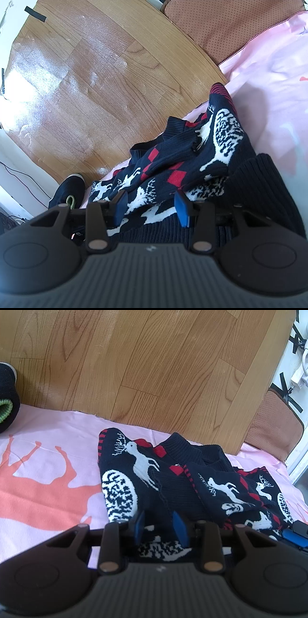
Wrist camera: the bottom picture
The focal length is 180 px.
Compared with the point at x=110, y=420, is the point at x=55, y=492 closer to the camera? Format: JSON
Answer: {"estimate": true}
Which one's nearer, the point at x=128, y=443 or the point at x=155, y=442? Format: JSON
Answer: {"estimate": "point at x=128, y=443"}
Say the depth of the point at x=293, y=507. (in cm) Format: JSON
Answer: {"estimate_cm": 38.9}
If you measured straight from the point at x=293, y=507 to the point at x=155, y=442 with a ruler, what would you get, in cm? Format: JSON
Answer: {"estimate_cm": 43.1}
